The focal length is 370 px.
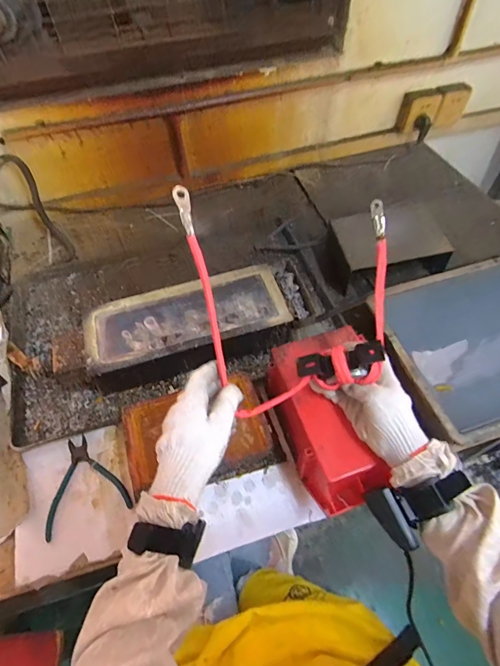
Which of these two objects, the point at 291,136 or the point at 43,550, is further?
the point at 291,136

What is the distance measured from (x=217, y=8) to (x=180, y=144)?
269 millimetres

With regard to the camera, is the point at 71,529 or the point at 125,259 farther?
the point at 125,259

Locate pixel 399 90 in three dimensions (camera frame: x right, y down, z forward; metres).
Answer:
(0.404, -0.655, 1.036)

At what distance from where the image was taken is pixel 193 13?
763mm

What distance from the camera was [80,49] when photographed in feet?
2.418

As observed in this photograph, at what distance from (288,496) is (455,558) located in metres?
0.232

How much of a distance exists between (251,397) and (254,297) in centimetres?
18.6

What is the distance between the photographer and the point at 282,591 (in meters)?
0.519

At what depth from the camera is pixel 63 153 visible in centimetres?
87.9

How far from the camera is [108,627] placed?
27.2 centimetres

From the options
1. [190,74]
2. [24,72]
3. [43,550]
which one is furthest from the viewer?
[190,74]

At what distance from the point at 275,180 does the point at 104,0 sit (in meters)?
0.512

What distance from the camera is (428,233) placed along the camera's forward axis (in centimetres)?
72.6

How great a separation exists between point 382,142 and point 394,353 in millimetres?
804

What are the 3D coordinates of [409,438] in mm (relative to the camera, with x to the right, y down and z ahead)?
(179, 120, 417)

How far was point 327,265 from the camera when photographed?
0.876m

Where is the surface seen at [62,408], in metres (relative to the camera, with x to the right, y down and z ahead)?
(-0.325, 0.132, 0.638)

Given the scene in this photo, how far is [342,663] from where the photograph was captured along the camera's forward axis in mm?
399

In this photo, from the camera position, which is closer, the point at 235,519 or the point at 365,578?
the point at 235,519

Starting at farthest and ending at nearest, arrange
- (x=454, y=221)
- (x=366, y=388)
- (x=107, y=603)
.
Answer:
(x=454, y=221) → (x=366, y=388) → (x=107, y=603)

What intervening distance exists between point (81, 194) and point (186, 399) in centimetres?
80.6

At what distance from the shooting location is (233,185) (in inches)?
41.42
